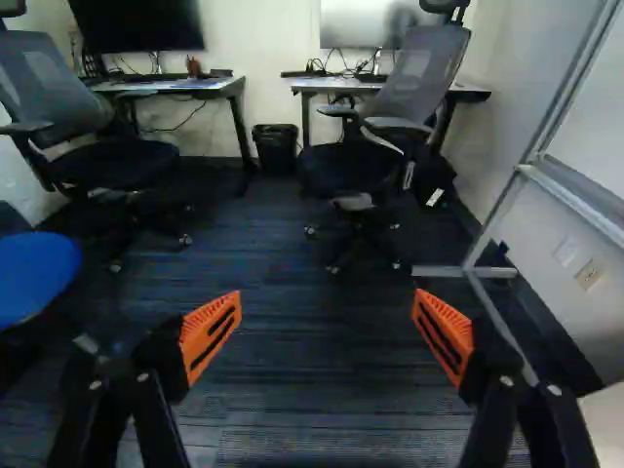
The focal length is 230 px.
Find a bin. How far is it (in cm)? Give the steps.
Pixel: (276, 145)
Edges: (274, 124), (274, 175)
Size in pixels = 175 - 124 = 51 px
Real size ≈ 42.5 cm
Distance = focal length * real size / size in pixels = 230 * 42.5 / 51 = 191.7 cm
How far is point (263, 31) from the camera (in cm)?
163.4
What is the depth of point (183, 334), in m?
0.127
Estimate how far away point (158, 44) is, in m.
1.571
